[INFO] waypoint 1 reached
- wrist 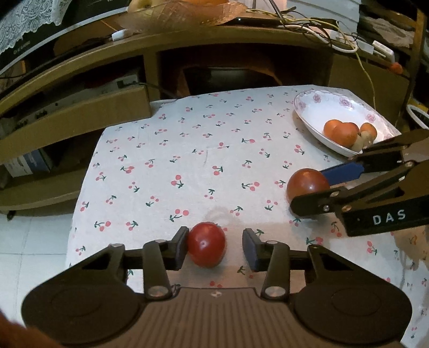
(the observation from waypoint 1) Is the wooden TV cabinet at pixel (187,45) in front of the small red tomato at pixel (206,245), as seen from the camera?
no
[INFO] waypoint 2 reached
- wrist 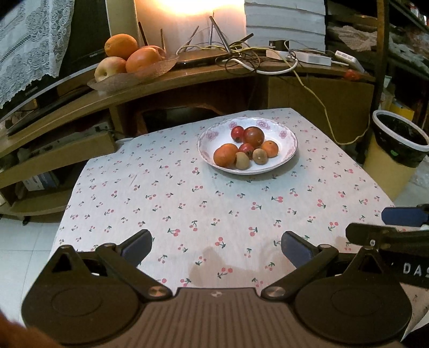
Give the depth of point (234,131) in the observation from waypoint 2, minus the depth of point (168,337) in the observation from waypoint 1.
348 mm
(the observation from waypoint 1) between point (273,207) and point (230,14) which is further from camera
point (230,14)
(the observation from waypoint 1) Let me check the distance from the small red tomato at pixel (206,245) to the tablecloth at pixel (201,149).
around 142 mm
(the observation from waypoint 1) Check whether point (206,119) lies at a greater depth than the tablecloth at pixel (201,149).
yes
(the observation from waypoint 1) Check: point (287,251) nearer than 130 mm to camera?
yes
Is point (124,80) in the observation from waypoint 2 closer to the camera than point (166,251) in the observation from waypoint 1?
no
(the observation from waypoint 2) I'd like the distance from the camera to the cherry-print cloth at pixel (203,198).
around 312 mm
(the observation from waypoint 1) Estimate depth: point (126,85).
around 302 mm
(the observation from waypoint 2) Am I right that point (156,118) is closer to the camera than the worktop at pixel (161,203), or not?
no
